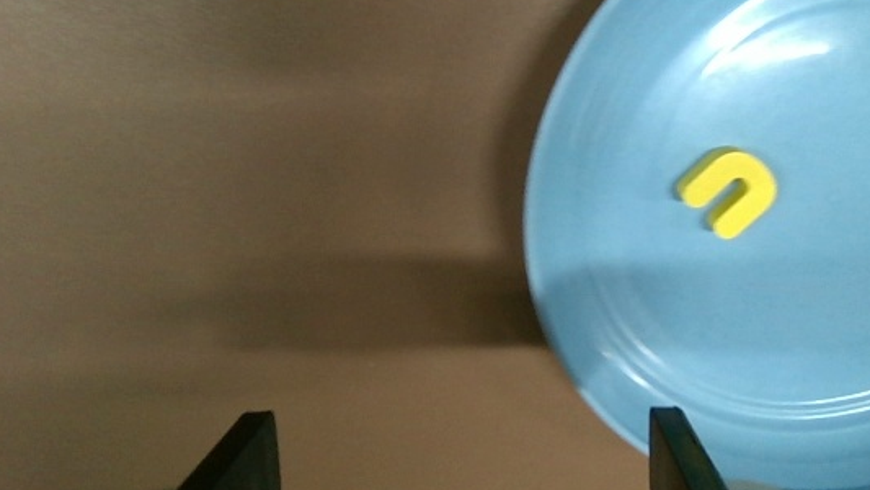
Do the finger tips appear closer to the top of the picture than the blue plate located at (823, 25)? no
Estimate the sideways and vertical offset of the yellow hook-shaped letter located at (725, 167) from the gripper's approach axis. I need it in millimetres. 75 mm right; 63 mm up
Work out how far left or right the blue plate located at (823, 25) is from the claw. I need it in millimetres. 102 mm right
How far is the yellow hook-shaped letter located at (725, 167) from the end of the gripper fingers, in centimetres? 10.2 cm
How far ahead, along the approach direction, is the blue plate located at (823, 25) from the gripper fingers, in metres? 0.027 m
